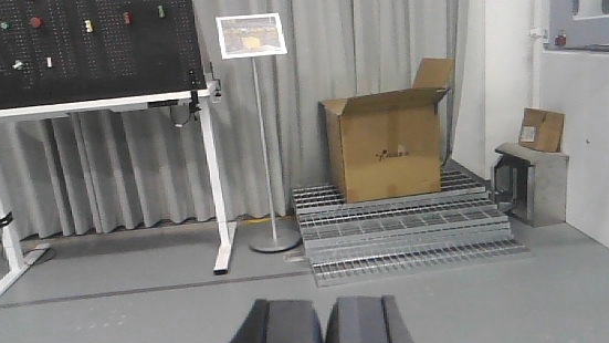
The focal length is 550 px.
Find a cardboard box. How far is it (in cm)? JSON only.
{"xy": [541, 132], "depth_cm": 277.7}
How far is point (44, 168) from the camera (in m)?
3.097
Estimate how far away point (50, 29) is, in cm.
226.8
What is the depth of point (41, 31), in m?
2.267
